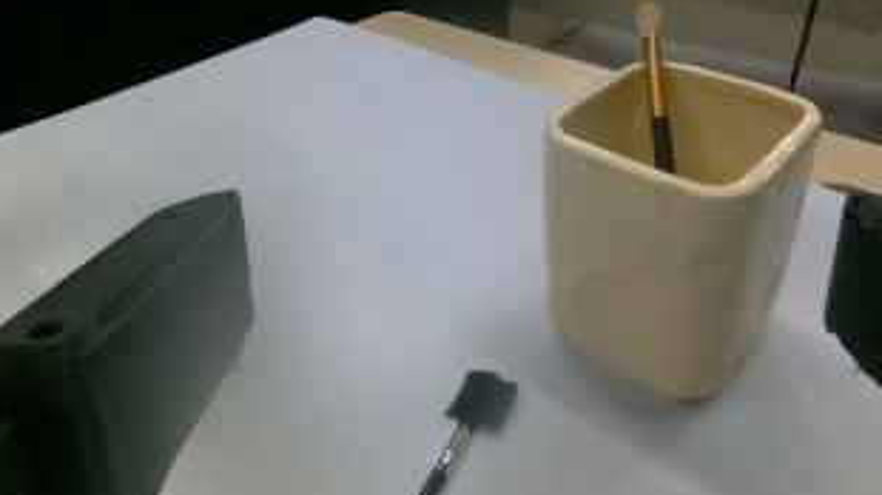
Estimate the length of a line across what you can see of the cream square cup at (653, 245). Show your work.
Actual size ≈ 12.9 cm
Endpoints: (621, 369), (699, 70)
Size in pixels = √((699 - 621)² + (369 - 70)²) = 309 px
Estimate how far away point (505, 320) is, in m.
0.299
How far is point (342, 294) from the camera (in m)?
0.322
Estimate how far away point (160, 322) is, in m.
0.069
